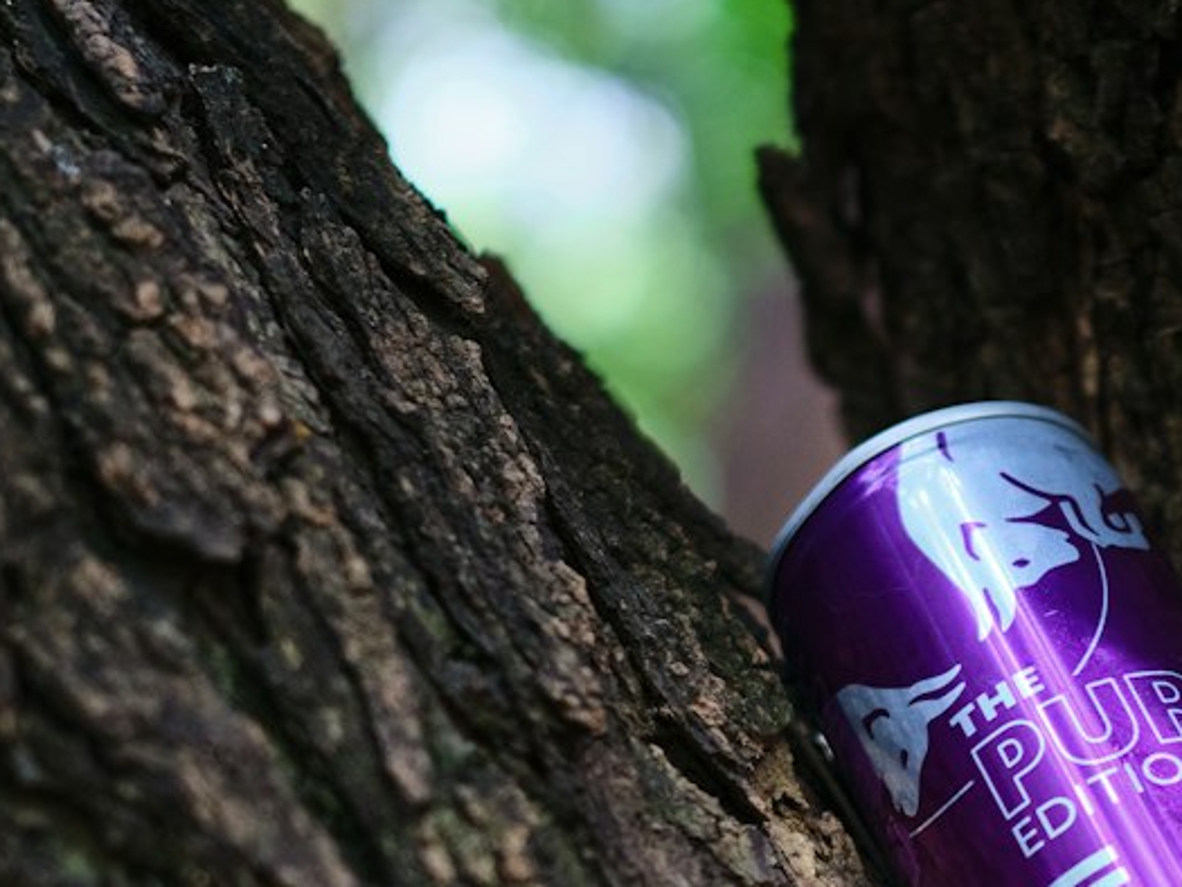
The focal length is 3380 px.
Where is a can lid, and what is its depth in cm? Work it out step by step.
Position in the image: (906, 440)
Edges: (771, 543), (1039, 399)
Size in the image = sqrt((1039 - 771)^2 + (543 - 399)^2) = 304 px
Physical size: about 4.7 cm
Depth = focal length * physical size / size in the image = 3380 * 4.7 / 304 = 52.3 cm
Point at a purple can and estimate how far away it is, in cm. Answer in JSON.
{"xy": [1120, 865], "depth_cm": 47.2}
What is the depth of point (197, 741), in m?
0.409
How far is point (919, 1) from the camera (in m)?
0.578
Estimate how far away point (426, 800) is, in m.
0.421
